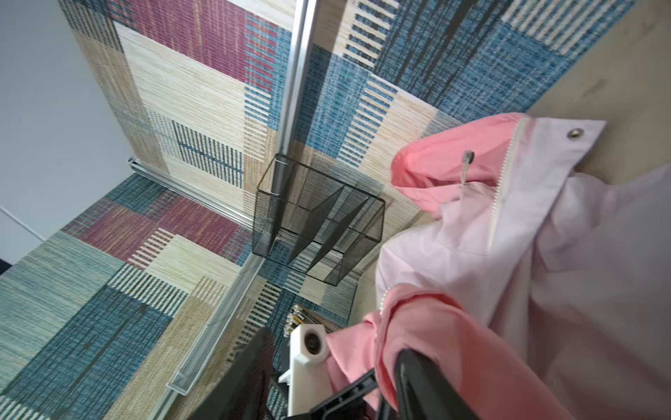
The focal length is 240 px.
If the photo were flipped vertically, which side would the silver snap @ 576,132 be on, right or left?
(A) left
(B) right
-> (B) right
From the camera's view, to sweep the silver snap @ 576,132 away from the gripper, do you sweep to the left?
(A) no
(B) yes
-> (A) no
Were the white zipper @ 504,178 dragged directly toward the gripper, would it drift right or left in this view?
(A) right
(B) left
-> (B) left
